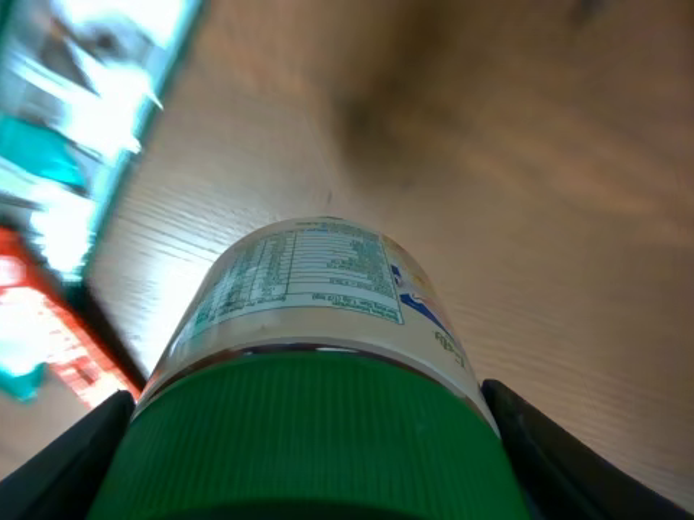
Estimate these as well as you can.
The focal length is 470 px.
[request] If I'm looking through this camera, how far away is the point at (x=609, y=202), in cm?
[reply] 24 centimeters.
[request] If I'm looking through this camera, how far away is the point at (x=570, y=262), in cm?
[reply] 24 centimeters.
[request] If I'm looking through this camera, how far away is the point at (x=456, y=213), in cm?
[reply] 23 centimeters.
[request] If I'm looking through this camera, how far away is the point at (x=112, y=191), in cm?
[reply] 22 centimeters.
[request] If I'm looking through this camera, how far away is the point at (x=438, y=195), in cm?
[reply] 23 centimeters.
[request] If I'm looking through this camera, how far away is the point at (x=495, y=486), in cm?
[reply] 6 centimeters.
